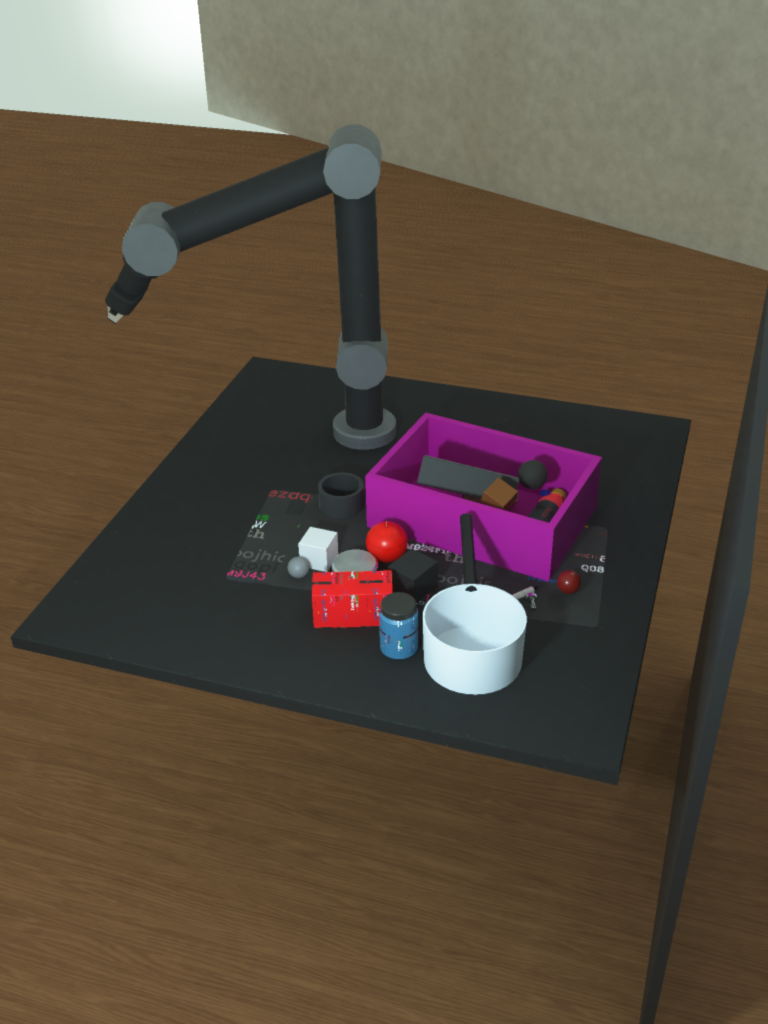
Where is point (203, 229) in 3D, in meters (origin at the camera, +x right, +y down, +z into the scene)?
(-0.343, -0.536, 2.174)

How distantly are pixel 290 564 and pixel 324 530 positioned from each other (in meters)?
0.097

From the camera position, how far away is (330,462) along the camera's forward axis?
2435 millimetres

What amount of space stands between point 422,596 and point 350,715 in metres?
0.306

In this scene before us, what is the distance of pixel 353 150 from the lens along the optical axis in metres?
2.100

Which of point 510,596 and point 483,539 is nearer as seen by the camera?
point 510,596

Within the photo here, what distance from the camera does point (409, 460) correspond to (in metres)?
2.316

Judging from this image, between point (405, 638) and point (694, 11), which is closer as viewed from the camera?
point (405, 638)

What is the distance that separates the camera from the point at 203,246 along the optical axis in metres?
5.323

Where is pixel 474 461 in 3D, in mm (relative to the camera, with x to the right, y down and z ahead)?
(186, -104, 2352)

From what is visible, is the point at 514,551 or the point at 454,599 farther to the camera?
the point at 514,551

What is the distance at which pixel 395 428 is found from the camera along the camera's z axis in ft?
8.199

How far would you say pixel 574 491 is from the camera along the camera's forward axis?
212.3cm

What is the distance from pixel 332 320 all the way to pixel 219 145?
2.340m

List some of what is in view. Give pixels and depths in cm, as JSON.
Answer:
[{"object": "block", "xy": [319, 548], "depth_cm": 210.5}]

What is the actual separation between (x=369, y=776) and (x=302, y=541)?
0.842 m

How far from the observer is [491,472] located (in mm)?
2164

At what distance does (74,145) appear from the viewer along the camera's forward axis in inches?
257.27
